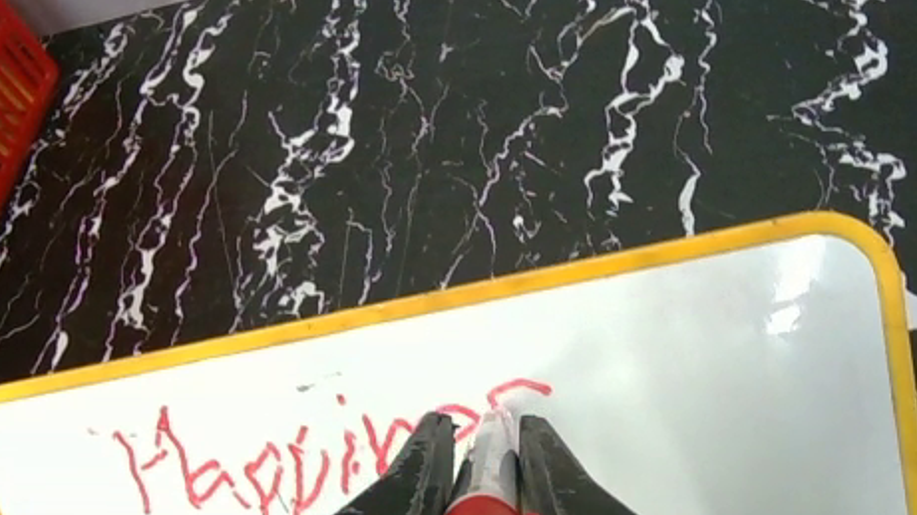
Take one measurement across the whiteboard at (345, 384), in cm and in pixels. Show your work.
Real size ~ 27.4 cm
Endpoints: (9, 384), (912, 386)
Size in the image = sqrt((912 - 9)**2 + (386 - 384)**2) = 903 px
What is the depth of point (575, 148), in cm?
44.7
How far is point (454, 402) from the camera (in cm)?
22.8
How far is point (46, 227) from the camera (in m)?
0.57
